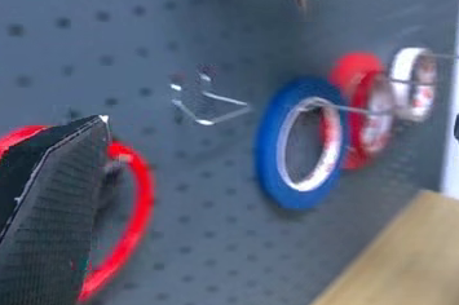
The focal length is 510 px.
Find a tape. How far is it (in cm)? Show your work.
Position in the image: (301, 96)
Edges: (283, 206), (319, 79)
Apparent size = sqrt((319 - 283)^2 + (206 - 79)^2) = 132 px
Physical size: about 10.8 cm
Distance = focal length * physical size / apparent size = 510 * 10.8 / 132 = 41.7 cm
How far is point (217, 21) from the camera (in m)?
0.33
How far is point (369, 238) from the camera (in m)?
0.59
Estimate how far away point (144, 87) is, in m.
0.30
